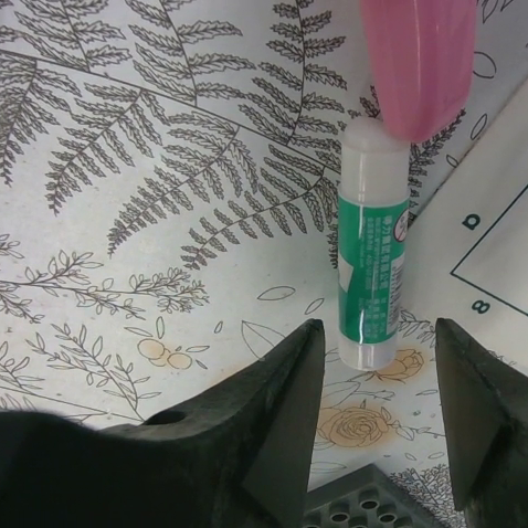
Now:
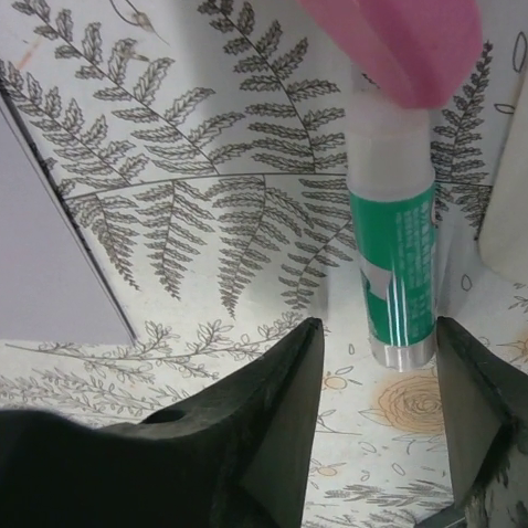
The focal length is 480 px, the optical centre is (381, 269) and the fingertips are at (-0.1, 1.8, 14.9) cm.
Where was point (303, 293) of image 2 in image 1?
[205, 253]
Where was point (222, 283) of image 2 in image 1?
[123, 213]
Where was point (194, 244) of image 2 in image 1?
[120, 161]
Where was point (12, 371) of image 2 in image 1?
out of view
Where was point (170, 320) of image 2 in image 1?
[24, 234]
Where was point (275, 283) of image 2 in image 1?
[183, 233]
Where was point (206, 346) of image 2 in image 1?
[50, 278]
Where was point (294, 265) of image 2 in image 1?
[214, 222]
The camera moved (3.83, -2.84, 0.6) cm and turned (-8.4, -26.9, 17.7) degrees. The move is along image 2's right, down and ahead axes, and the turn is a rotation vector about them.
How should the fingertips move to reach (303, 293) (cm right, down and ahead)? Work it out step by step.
Same point in image 1: (205, 253)
Lens distortion: small
With the camera's turn undone = (205, 253) rotated by (8.4, 26.9, -17.7) degrees = (427, 202)
Parallax in x = 427 − 303 = 124 px
Pixels from centre = 427 − 381 = 46 px
Depth = (focal length × move right − pixels from centre × move ahead) ÷ parallax = (480 × 3.83 − 46 × 0.6) ÷ 124 = (1838.4 − 27.6) ÷ 124 = 1810.8 ÷ 124 = 14.6 cm
Right of the camera = (x − centre x) × depth ÷ focal length = (303 − 381) × 14.6 ÷ 480 = -2.4 cm
Down from the camera = (y − centre y) × depth ÷ focal length = (293 − 269) × 14.6 ÷ 480 = 0.7 cm
From the fingertips = (right, down, depth) − fingertips = (-2.4, 0.7, 14.6) − (-0.1, 1.8, 14.9) = (-2.3, -1.1, -0.3) cm
Is that point where the fingertips would close? maybe
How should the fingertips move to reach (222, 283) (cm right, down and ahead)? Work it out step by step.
Same point in image 1: (123, 213)
Lens distortion: small
With the camera's turn undone = (123, 213) rotated by (8.4, 26.9, -17.7) degrees = (351, 192)
Parallax in x = 351 − 222 = 129 px
Pixels from centre = 351 − 381 = -30 px
Depth = (focal length × move right − pixels from centre × move ahead) ÷ parallax = (480 × 3.83 − (-30) × 0.6) ÷ 129 = (1838.4 − (-18)) ÷ 129 = 1856.4 ÷ 129 = 14.4 cm
Right of the camera = (x − centre x) × depth ÷ focal length = (222 − 381) × 14.4 ÷ 480 = -4.8 cm
Down from the camera = (y − centre y) × depth ÷ focal length = (283 − 269) × 14.4 ÷ 480 = 0.4 cm
From the fingertips = (right, down, depth) − fingertips = (-4.8, 0.4, 14.4) − (-0.1, 1.8, 14.9) = (-4.7, -1.4, -0.5) cm
Is that point where the fingertips would close? maybe
